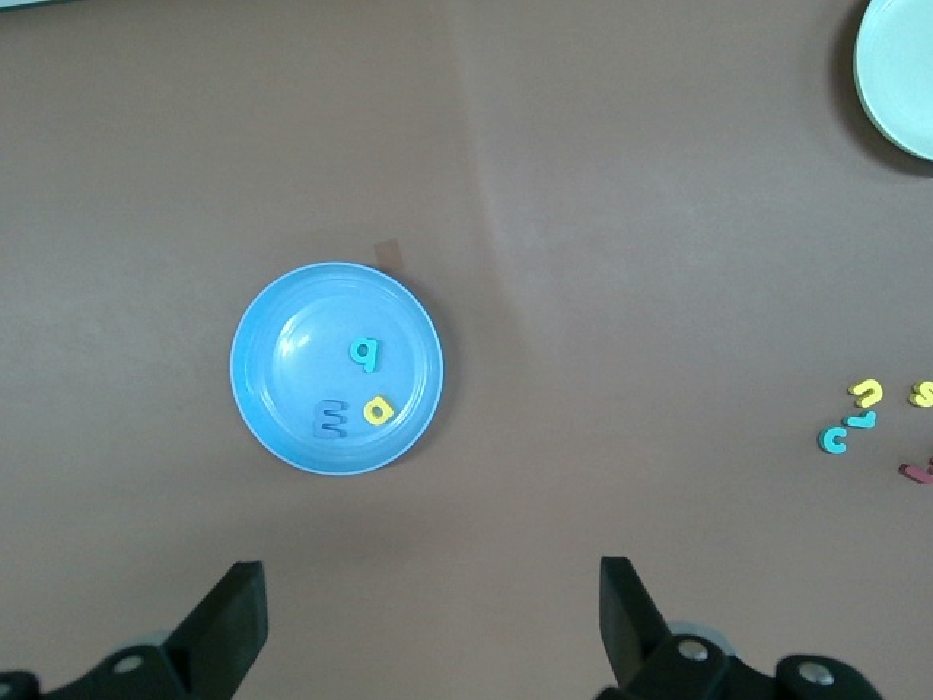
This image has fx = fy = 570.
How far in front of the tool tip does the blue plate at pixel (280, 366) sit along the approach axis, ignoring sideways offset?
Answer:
379 mm
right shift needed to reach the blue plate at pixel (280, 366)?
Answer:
no
